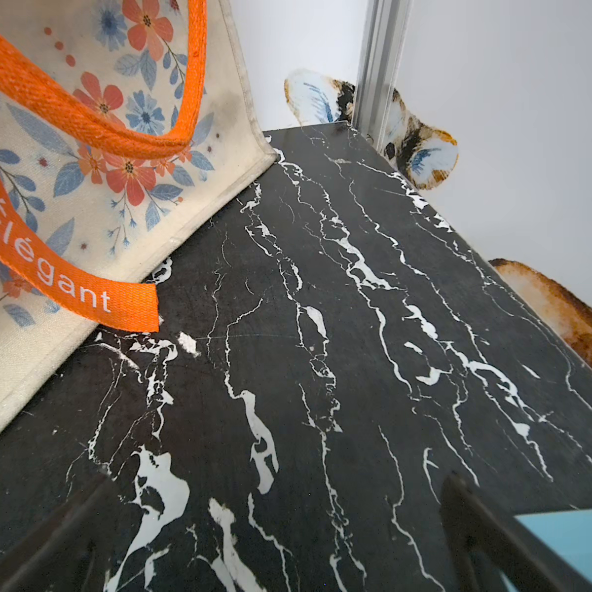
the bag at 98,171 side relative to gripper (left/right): Left.
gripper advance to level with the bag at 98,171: 7 in.
